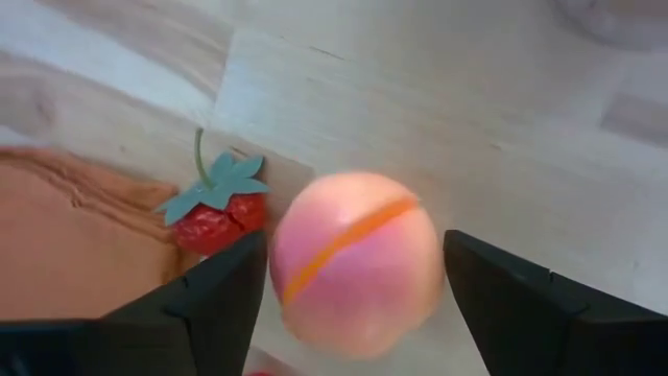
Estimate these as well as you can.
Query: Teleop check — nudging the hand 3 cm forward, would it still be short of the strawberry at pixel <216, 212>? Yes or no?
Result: no
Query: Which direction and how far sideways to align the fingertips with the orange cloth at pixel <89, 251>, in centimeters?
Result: About 12.1 cm left.
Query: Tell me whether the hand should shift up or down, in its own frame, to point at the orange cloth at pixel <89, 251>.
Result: It's down in the gripper's frame.
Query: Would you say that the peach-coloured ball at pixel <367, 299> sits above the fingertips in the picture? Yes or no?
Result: No.
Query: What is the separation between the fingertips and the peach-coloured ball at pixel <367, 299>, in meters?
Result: It's 0.017 m.
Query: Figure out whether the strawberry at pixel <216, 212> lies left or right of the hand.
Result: I'd say left.
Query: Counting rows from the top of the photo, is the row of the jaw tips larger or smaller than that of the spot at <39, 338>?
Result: The row number is smaller for the jaw tips.
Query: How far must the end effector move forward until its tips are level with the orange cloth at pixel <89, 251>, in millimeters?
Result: Roughly 37 mm ahead of the tips.
